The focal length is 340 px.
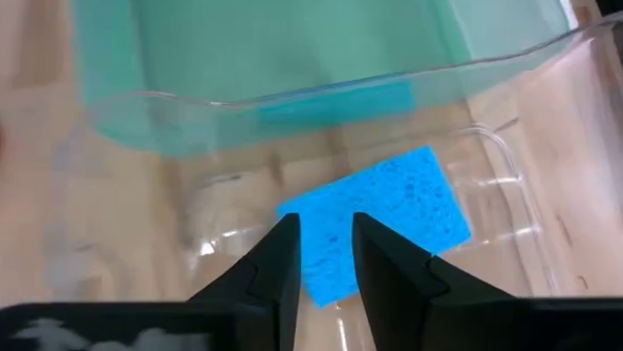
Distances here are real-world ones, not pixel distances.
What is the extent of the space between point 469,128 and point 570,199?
0.285 feet

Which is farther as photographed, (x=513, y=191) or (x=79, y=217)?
(x=513, y=191)

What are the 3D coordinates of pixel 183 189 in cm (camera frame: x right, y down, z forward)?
(-8.2, 0.9, 21.5)

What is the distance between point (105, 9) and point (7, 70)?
76 mm

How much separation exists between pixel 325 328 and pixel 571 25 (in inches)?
11.85

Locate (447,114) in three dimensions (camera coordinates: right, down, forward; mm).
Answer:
(98, -44, 248)

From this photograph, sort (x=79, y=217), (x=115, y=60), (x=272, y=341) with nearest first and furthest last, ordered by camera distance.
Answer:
1. (x=272, y=341)
2. (x=79, y=217)
3. (x=115, y=60)

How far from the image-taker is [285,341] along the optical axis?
7.1 cm

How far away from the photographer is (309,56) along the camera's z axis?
24.5 cm

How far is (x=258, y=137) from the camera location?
228 mm

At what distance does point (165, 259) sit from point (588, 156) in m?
0.305

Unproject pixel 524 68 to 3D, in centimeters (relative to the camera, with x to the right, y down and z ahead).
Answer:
(13.2, -6.6, 21.3)

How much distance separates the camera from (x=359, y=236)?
3.80 inches

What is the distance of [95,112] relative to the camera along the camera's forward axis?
0.220 meters

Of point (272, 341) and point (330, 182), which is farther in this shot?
point (330, 182)

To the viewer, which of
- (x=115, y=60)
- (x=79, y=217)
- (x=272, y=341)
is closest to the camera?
(x=272, y=341)

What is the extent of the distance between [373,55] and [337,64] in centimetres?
2.9

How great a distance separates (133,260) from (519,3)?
34.2cm

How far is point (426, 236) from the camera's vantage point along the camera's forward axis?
0.649 feet

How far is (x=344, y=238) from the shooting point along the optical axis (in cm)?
19.3

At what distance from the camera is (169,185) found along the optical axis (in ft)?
0.706

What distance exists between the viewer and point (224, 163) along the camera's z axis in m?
0.222

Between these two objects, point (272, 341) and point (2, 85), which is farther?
point (2, 85)
